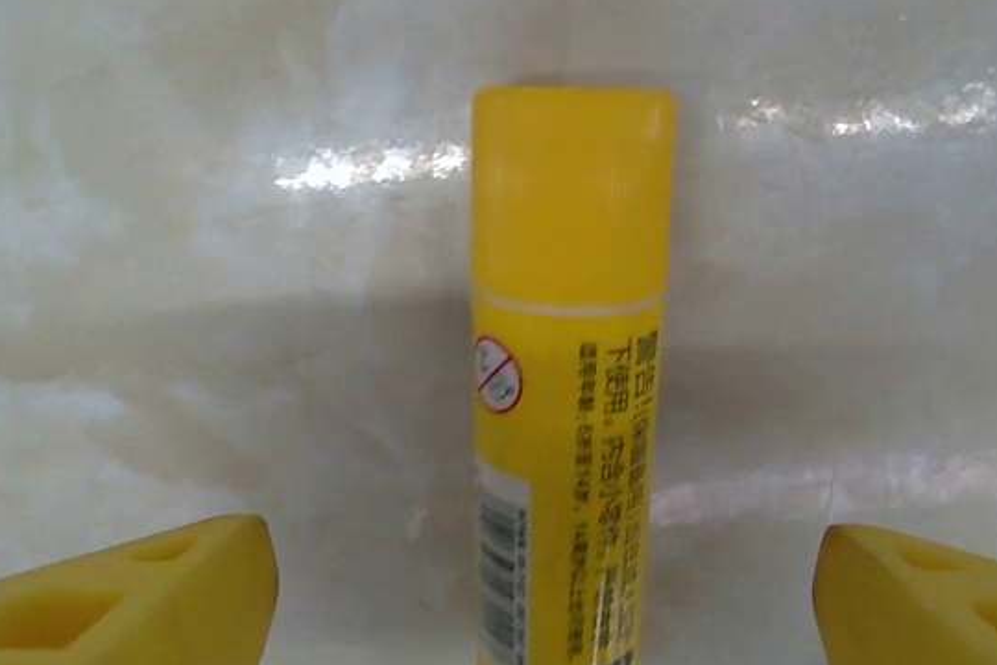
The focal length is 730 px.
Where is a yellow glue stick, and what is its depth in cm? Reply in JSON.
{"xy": [571, 398], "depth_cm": 8.8}
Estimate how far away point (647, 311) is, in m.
0.089
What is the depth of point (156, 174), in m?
0.109
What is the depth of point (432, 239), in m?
0.109
